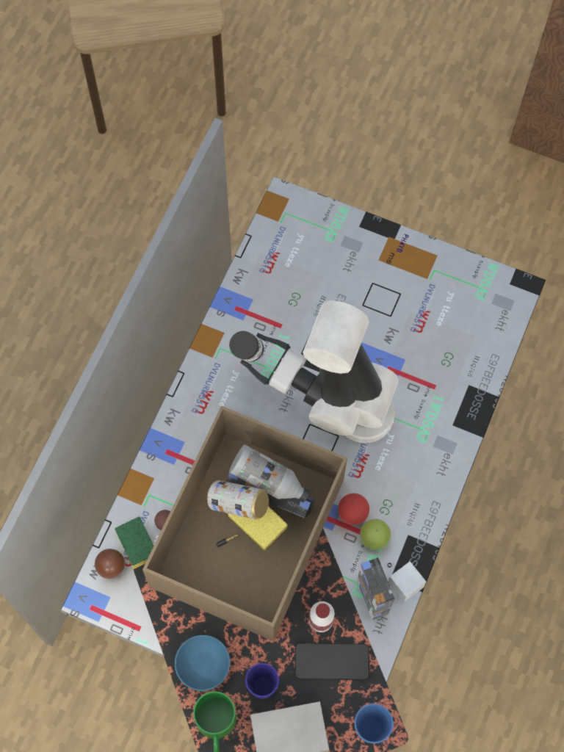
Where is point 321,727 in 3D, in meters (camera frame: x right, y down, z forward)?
(0.083, 0.738, 2.825)

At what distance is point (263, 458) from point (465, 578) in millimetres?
1054

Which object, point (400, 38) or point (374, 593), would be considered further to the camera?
point (400, 38)

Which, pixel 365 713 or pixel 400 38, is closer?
pixel 365 713

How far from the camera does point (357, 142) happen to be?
166.20 inches

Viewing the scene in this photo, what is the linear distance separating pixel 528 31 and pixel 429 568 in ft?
6.969

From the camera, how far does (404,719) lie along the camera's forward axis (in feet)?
11.757

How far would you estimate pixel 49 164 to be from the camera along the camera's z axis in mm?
4186

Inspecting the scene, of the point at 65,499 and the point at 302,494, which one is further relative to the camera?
the point at 65,499

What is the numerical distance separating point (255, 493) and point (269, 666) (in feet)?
1.191

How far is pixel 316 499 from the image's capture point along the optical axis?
3.051 m

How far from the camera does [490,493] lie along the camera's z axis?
381.0cm

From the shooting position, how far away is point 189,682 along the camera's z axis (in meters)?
2.889

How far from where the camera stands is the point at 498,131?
4239mm

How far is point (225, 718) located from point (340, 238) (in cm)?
117.9

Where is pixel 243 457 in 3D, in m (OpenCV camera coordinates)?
(-0.083, 0.174, 2.888)

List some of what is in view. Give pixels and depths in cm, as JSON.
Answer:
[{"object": "mug", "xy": [214, 716], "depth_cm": 287.6}, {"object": "box", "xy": [375, 588], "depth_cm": 281.3}]

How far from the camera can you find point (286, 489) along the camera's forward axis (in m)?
2.904
